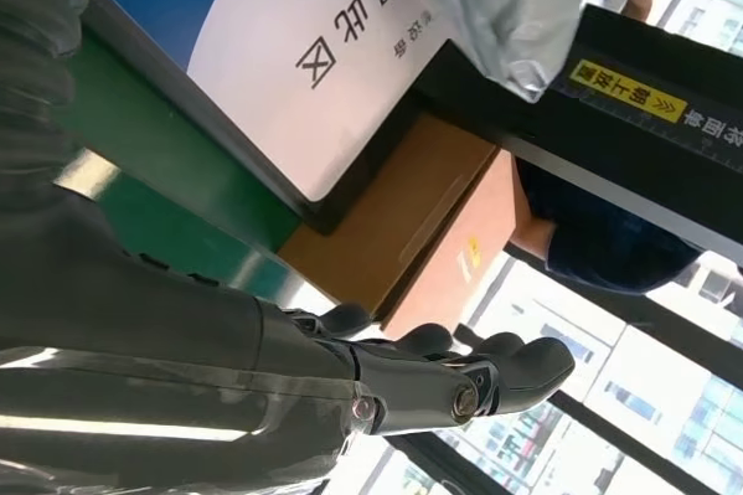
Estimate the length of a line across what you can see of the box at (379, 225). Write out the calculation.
Actual size ≈ 17.9 cm
Edge pixels: (326, 293), (457, 128)
Apparent size = √((457 − 326)² + (293 − 128)²) = 211 px
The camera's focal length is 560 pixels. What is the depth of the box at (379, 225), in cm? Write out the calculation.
Depth = focal length × actual size / apparent size = 560 × 17.9 / 211 = 47.5 cm
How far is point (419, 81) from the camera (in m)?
0.467
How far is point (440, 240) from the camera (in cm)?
46.3
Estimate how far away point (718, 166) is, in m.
0.396
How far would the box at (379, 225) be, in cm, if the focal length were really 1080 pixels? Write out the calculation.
Depth = focal length × actual size / apparent size = 1080 × 17.9 / 211 = 91.6 cm
